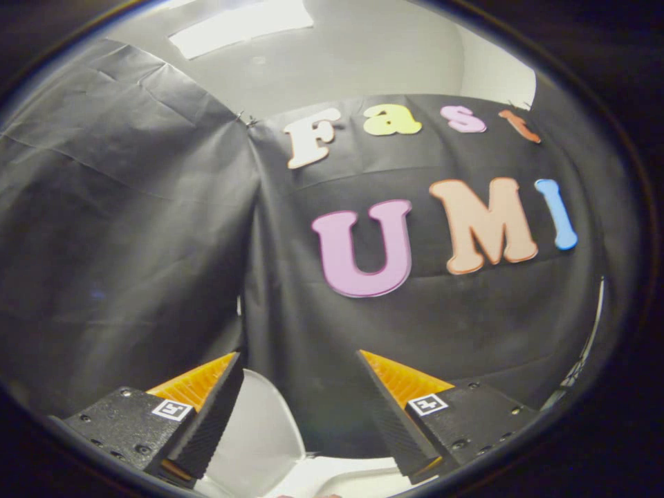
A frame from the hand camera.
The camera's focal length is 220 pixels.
Relative to the camera, the spot at pixel x=353, y=114 is deeper than the spot at pixel x=157, y=196 by 0.469 metres.
The estimated depth of the spot at pixel x=202, y=208 from the camera is 0.594 metres.
The z-distance from the camera to the spot at pixel x=391, y=158 is 0.743 metres.
From the viewpoint of this photo, the spot at pixel x=304, y=326 is 0.595 metres away.
The depth of the spot at pixel x=373, y=320 is 0.562 metres.
